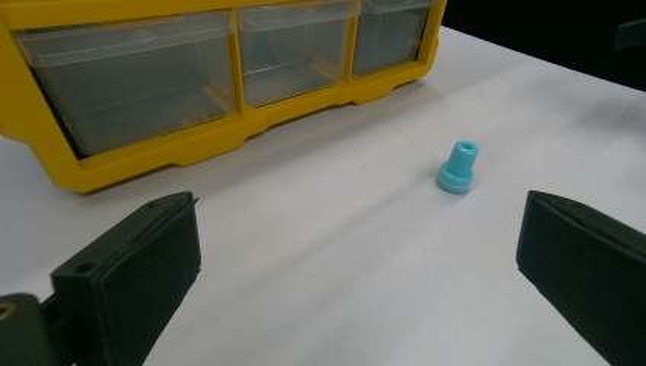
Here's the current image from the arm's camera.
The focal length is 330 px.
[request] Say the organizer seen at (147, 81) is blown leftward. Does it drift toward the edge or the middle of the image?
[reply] the edge
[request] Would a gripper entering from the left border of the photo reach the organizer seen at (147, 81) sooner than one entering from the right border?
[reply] yes
